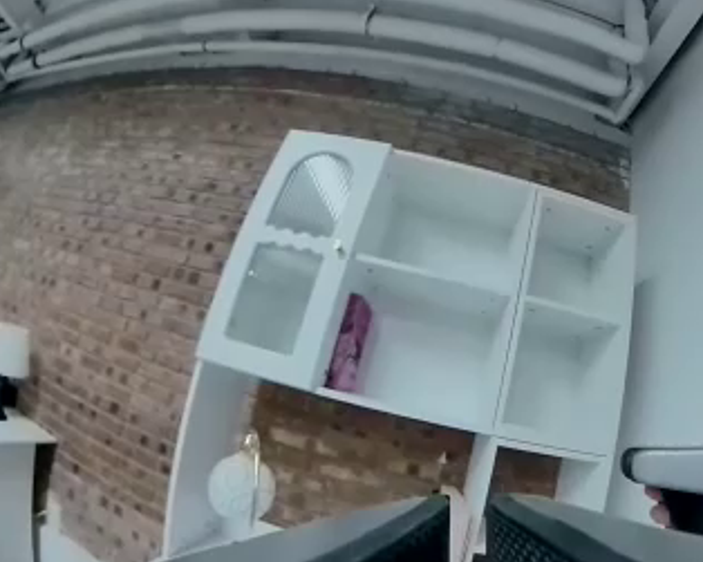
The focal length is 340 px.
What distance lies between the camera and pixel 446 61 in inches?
49.04

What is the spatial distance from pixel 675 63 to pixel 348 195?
1442mm

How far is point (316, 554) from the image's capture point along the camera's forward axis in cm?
6.8

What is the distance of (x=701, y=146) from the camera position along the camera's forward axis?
0.664 m

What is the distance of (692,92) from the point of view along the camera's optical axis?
0.739 metres

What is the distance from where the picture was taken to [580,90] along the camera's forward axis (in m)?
1.097

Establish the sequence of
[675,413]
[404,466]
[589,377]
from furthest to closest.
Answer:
[404,466], [589,377], [675,413]

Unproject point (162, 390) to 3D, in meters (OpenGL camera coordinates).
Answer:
(-0.686, -0.360, -1.169)

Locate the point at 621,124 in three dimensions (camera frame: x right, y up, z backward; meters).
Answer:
(1.191, 0.808, -1.210)

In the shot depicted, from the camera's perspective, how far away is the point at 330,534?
0.080 metres

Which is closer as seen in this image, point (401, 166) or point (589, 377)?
point (589, 377)

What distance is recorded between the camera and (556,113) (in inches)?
50.21

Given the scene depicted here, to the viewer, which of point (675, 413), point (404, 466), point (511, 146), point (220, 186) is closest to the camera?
point (675, 413)

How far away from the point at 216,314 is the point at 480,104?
4.302 feet

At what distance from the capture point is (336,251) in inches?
32.53

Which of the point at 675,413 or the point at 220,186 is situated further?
the point at 220,186

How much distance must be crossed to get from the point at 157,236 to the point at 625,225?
1658mm

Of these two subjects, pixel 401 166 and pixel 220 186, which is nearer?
pixel 401 166

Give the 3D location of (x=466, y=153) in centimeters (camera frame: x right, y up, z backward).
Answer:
(42.7, 51.7, -126.3)

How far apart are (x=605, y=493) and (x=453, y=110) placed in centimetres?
148.8

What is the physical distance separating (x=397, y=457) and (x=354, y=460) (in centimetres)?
13.2

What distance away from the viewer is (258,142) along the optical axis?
1.455 metres

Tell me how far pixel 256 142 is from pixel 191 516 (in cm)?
135.0
